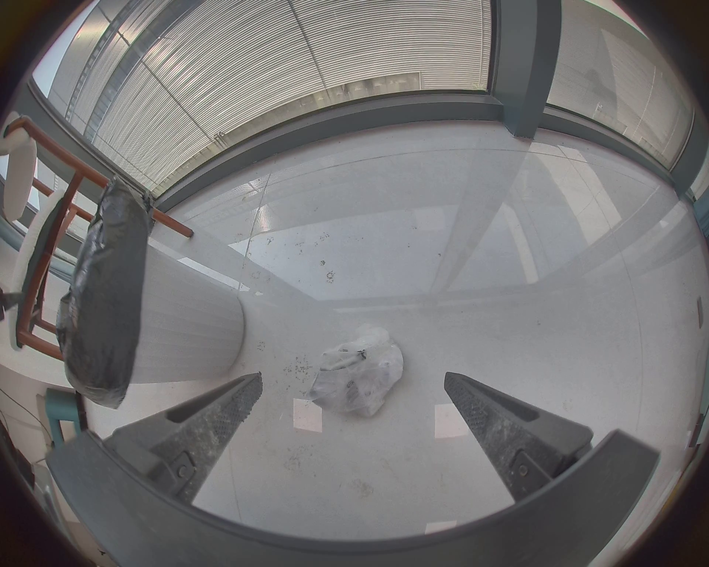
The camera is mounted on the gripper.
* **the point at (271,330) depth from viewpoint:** 30 cm
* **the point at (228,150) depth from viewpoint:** 51 cm
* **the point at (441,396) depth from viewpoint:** 21 cm
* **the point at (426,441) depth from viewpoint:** 19 cm
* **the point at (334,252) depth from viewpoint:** 32 cm
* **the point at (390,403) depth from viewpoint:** 22 cm
